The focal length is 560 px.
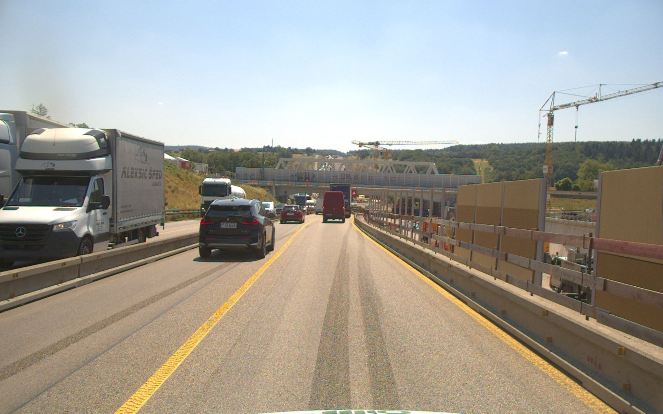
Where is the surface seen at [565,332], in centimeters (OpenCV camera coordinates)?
(228, 123, 557)

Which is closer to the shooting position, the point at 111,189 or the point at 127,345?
the point at 127,345

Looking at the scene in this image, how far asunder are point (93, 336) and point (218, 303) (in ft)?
7.88

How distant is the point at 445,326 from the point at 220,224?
8.52m

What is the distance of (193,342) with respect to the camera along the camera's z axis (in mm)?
6223

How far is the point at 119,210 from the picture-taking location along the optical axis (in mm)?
14915

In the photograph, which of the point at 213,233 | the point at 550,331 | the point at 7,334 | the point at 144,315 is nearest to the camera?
the point at 550,331

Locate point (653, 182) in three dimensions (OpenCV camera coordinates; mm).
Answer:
(8653, -558, 15234)

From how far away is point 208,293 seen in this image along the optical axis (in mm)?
9690

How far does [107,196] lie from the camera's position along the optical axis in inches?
581

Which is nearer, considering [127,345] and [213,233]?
[127,345]

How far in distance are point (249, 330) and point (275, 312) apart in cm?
119

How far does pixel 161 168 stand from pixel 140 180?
250cm

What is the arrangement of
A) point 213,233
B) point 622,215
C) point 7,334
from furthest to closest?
point 622,215 → point 213,233 → point 7,334

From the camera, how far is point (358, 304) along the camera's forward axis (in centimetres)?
882

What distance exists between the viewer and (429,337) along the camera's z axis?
21.7ft

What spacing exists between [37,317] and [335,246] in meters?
14.4

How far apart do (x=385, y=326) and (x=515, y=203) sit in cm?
2073

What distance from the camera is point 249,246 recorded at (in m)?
14.7

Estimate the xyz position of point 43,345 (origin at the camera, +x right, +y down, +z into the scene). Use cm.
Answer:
(-320, 147, 607)

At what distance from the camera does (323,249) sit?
1965cm

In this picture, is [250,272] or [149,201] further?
[149,201]

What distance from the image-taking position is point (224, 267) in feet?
45.2
